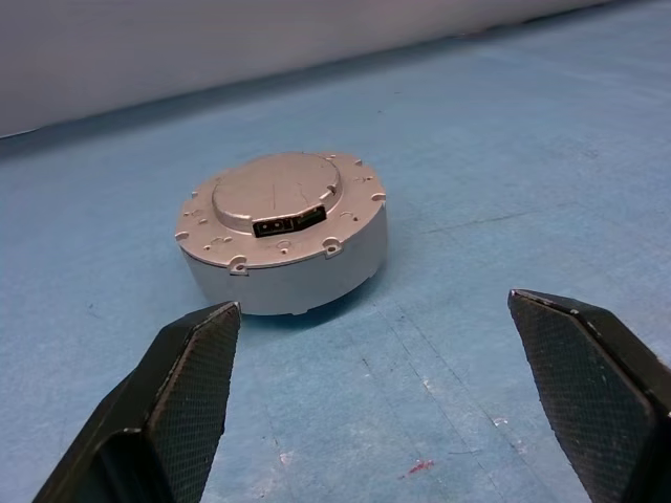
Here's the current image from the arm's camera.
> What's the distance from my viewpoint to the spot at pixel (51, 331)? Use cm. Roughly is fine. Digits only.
20
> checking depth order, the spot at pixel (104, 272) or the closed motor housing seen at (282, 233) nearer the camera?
closed motor housing seen at (282, 233)
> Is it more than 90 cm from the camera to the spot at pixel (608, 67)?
no
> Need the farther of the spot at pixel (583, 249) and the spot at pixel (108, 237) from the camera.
spot at pixel (108, 237)
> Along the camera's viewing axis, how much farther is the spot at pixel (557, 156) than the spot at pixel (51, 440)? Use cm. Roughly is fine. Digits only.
12
